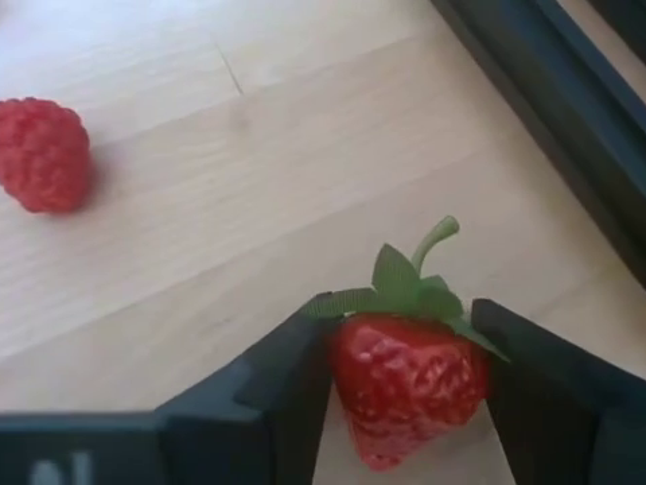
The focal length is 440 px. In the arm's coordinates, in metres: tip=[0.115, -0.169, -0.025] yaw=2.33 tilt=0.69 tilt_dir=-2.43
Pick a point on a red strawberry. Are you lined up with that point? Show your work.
Red strawberry: at (409, 384)
Going straight down, the gripper lands at: (413, 318)
Offset right in the image ≈ -0.005 m
Offset up in the image ≈ -0.016 m
Image right, in the arm's axes = (cos(yaw), sin(yaw)) = (cos(2.33), sin(2.33)) = (-0.688, 0.725)
Image up, in the arm's axes = (-sin(yaw), cos(yaw)) = (-0.725, -0.688)
Move = offset right * image right + offset up * image up = -0.005 * (-0.688, 0.725) + (-0.016) * (-0.725, -0.688) = (0.015, 0.007) m
New position = tip + move = (0.115, -0.169) + (0.015, 0.007) = (0.130, -0.162) m
Length of the move = sqrt(0.015^2 + 0.007^2) = 0.017 m
Lined up (within 0.02 m)? 0.017 < 0.02, so yes
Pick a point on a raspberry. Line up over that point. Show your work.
Raspberry: at (32, 151)
Going straight down, the gripper lands at: (413, 318)
Offset right in the image ≈ -0.093 m
Offset up in the image ≈ 0.037 m
Image right, in the arm's axes = (cos(yaw), sin(yaw)) = (cos(2.33), sin(2.33)) = (-0.688, 0.725)
Image up, in the arm's axes = (-sin(yaw), cos(yaw)) = (-0.725, -0.688)
Move = offset right * image right + offset up * image up = -0.093 * (-0.688, 0.725) + 0.037 * (-0.725, -0.688) = (0.037, -0.093) m
New position = tip + move = (0.115, -0.169) + (0.037, -0.093) = (0.152, -0.262) m
Length of the move = sqrt(0.037^2 + (-0.093)^2) = 0.100 m
Lined up before the move (within 0.02 m)? 0.100 >= 0.02, so no
